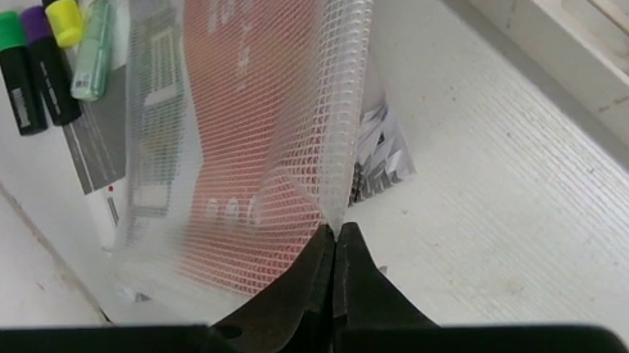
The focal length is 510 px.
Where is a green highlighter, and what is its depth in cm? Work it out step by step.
Position in the image: (96, 43)
Endpoints: (86, 100), (106, 0)
Size in the image = sqrt((106 - 86)^2 + (100 - 0)^2) = 102 px
Actual size: about 8.5 cm
Distance = focal length * actual size / size in the image = 510 * 8.5 / 102 = 42.5 cm
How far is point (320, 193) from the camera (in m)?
0.15
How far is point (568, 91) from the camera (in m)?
0.34
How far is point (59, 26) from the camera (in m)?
0.41
